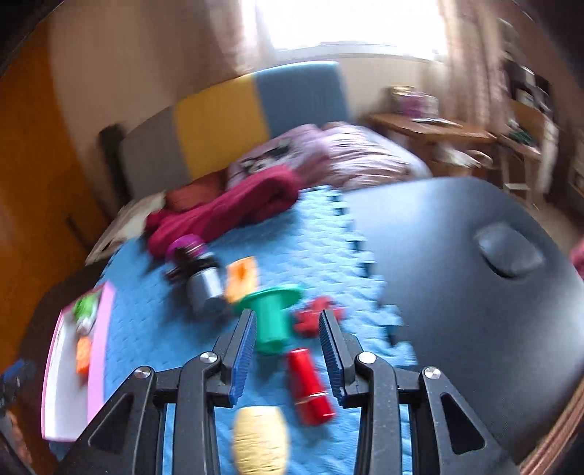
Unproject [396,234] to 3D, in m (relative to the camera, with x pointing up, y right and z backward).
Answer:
(0.030, 0.162, -0.305)

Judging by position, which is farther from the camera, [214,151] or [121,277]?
[214,151]

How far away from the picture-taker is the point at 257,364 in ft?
0.663

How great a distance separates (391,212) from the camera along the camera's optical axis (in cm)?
35.0

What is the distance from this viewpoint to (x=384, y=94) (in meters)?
0.961

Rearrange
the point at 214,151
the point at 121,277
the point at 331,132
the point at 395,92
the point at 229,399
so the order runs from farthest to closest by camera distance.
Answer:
1. the point at 395,92
2. the point at 214,151
3. the point at 331,132
4. the point at 121,277
5. the point at 229,399

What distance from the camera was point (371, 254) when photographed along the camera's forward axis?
0.937 feet

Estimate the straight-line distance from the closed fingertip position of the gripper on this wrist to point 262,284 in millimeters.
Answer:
157

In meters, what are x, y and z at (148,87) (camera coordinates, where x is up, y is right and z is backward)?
(0.920, -0.762, -0.794)

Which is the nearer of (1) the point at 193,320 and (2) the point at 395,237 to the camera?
(1) the point at 193,320

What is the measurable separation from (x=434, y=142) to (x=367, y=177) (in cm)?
65.4

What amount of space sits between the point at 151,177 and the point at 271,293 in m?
1.008

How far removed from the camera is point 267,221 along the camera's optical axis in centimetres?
38.8

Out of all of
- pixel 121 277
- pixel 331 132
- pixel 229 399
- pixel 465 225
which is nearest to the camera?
pixel 229 399

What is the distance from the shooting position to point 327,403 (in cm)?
14.2

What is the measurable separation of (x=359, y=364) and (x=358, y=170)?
0.502 m

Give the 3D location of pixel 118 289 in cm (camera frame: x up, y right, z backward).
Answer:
(-6.8, -33.0, -34.5)

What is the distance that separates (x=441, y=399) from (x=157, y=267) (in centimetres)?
43.0

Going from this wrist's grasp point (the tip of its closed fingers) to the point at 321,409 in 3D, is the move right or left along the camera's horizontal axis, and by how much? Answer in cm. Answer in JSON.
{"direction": "right", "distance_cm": 2.5}

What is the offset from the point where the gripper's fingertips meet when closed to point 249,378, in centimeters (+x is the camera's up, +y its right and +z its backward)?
(-8.3, -3.8, -6.2)

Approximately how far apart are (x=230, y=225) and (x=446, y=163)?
3.049ft

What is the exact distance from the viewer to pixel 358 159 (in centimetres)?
51.2

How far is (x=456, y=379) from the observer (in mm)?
139

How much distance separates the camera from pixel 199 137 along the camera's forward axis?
818 millimetres

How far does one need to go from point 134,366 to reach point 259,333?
0.190 m

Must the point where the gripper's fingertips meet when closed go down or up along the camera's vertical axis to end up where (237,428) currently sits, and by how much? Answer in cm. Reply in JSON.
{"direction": "down", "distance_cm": 9.9}

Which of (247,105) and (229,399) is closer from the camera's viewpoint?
(229,399)
